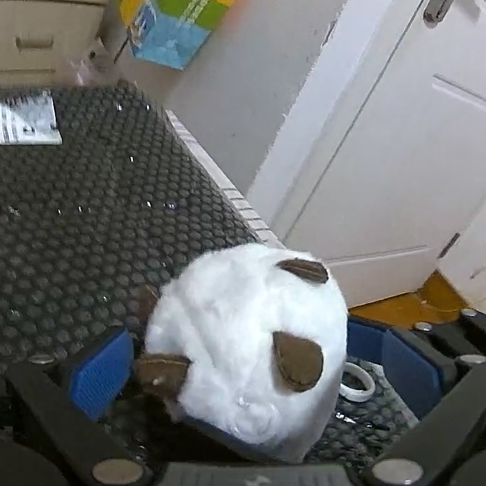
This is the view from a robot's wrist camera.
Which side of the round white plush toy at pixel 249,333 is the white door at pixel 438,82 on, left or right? Right.
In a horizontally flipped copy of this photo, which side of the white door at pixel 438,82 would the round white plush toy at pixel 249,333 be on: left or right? Right.
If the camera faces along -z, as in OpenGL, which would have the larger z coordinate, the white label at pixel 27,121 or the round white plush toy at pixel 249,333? The round white plush toy.
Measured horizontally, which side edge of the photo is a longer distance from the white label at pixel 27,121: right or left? Right.
